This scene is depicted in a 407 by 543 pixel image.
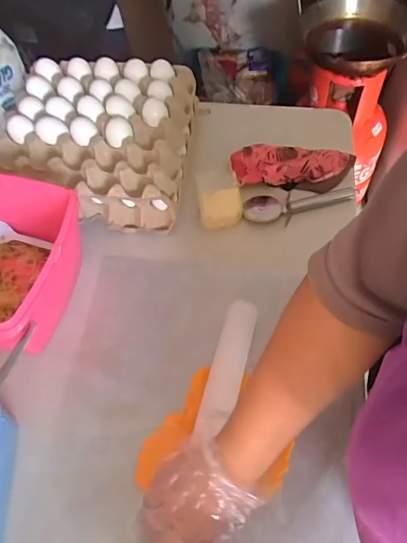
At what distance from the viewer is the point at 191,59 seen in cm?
167.2

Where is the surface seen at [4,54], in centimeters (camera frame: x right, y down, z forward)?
(-31.0, -33.6, 70.7)

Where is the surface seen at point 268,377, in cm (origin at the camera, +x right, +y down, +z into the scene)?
(5.7, 9.4, 35.0)

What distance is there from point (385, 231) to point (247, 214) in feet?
1.247

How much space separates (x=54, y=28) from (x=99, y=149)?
0.450 meters

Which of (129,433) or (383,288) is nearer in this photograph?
(383,288)

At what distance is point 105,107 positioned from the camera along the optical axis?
0.664 m

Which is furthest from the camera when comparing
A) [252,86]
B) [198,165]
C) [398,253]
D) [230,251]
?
[252,86]

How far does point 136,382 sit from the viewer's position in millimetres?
507

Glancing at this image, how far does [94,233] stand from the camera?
647 millimetres

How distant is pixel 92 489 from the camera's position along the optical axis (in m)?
0.431

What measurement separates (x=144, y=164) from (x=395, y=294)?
441mm

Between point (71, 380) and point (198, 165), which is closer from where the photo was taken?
point (71, 380)

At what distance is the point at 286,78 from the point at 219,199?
0.877 m

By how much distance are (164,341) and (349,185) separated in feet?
1.258

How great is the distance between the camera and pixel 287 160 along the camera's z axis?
676 mm

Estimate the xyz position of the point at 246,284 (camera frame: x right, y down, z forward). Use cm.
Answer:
(5.9, 1.9, 56.0)

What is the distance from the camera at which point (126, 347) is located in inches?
20.92

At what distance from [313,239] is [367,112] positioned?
818mm

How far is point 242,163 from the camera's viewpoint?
701 mm

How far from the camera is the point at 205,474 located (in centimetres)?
36.8

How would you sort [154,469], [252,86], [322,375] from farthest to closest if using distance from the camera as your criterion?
[252,86] > [154,469] > [322,375]
